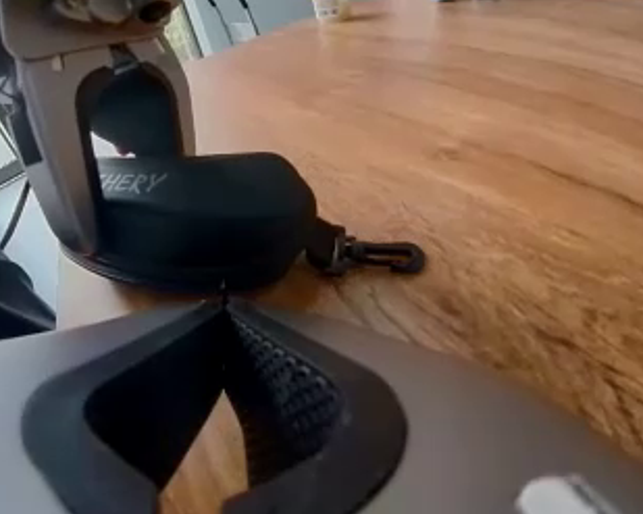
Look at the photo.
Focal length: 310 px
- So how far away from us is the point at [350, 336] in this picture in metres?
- ~0.098 m
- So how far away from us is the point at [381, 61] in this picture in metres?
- ~0.325 m
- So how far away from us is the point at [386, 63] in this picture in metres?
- ~0.318 m
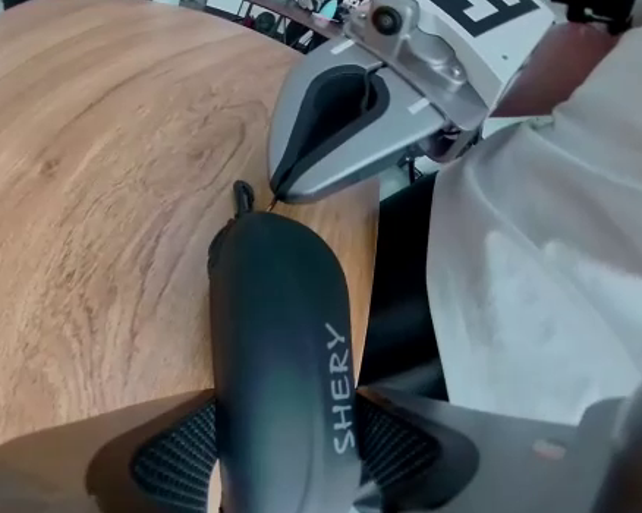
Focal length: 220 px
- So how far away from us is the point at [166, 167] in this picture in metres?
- ~0.131 m
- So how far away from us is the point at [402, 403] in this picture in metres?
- ~0.068 m
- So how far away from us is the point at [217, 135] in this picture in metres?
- ~0.168 m
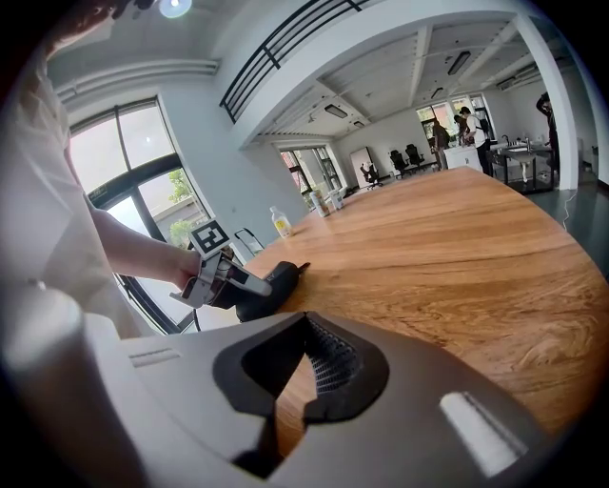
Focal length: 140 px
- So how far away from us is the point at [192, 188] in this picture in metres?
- ~2.142 m
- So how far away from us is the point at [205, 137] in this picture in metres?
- ~1.984 m
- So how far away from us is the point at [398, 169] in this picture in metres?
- ~3.847 m
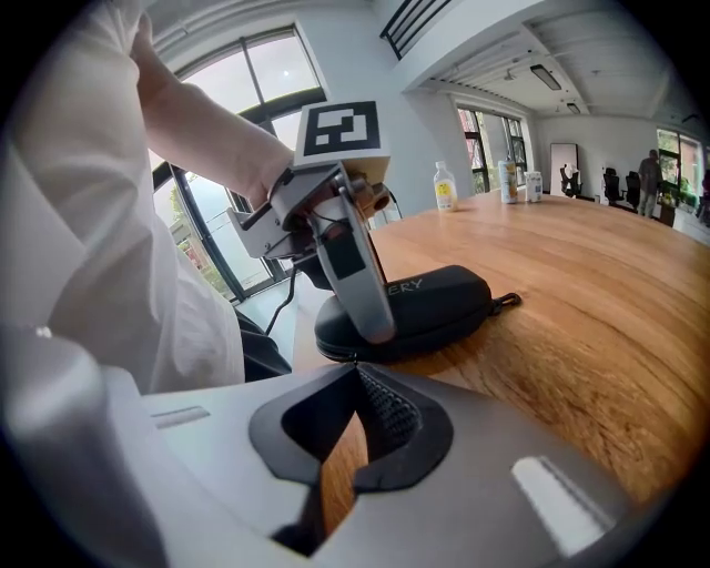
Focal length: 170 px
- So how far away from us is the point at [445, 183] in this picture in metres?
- ~0.464 m
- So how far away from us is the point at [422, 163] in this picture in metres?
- ~2.201 m
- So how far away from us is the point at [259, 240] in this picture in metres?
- ~0.132 m
